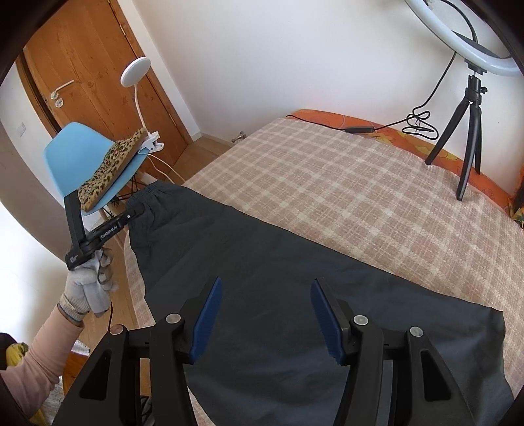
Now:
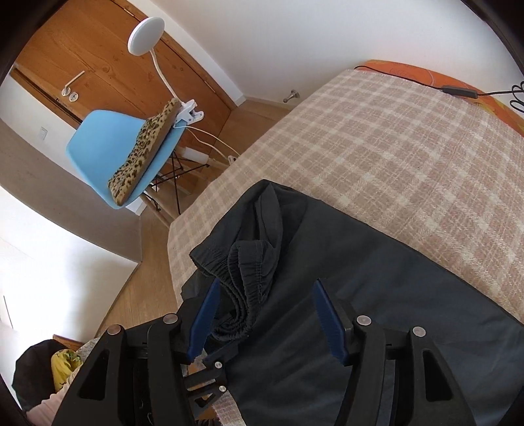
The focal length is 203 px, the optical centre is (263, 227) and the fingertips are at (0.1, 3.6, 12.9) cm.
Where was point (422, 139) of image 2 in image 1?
[310, 167]
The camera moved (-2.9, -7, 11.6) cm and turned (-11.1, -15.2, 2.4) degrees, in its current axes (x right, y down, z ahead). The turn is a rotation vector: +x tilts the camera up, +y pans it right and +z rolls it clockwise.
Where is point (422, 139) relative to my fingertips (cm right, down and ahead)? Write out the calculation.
Match in image 1: (310, 167)
Lens distortion: too large to triangulate
Depth by eye ≈ 17.1 cm
Right of the camera ≈ 19.2 cm
Down from the camera ≈ -10.6 cm
Offset = (right, down, depth) - fingertips = (19.2, -10.6, 17.1) - (0.1, 3.6, 12.9) = (19.1, -14.2, 4.2) cm
Between the fingers? no
